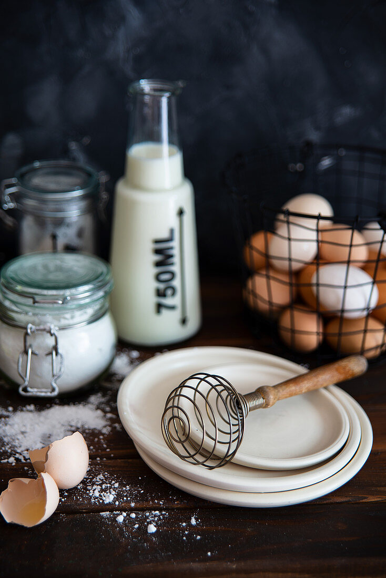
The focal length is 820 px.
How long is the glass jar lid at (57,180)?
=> 8.4cm
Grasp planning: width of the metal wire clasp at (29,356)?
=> 3.9cm
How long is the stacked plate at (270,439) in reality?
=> 20.8cm
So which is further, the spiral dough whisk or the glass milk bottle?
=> The glass milk bottle
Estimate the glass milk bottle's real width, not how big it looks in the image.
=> 8.0cm
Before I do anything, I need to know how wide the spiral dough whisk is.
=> 6.0cm
